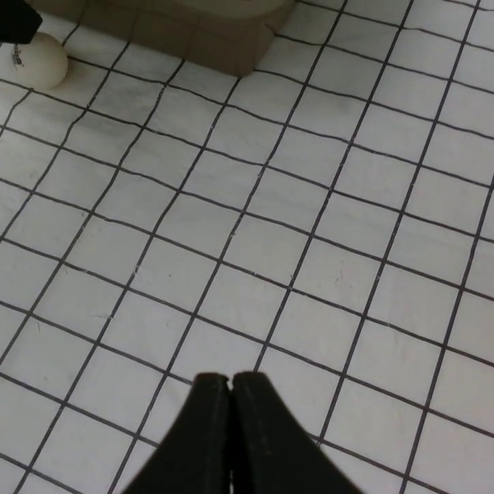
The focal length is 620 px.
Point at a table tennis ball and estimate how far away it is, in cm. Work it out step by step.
Pixel: (39, 57)
Opposite edges: (16, 76), (63, 50)
Size in pixels = sqrt((63 - 16)**2 + (76 - 50)**2) = 54 px
Physical size ~ 4.1 cm
Depth = focal length * physical size / size in pixels = 620 * 4.1 / 54 = 47.1 cm
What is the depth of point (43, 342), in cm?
38.5
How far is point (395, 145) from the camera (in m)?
0.435
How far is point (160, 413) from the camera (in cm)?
36.1
